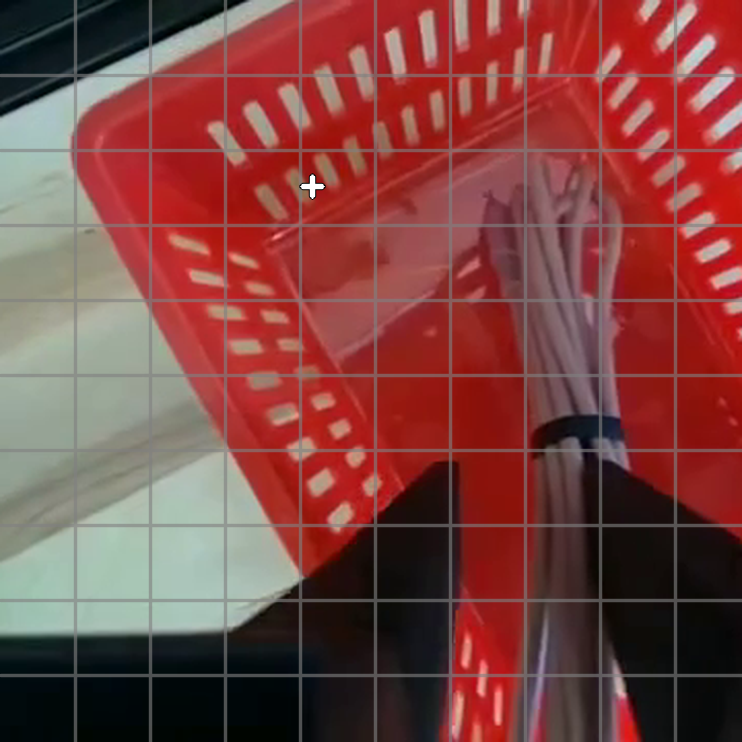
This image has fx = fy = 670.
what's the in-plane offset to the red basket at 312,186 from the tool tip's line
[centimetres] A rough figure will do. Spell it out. Left: four centimetres, up: four centimetres.
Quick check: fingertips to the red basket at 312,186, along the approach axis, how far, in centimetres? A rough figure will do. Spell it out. Five centimetres.
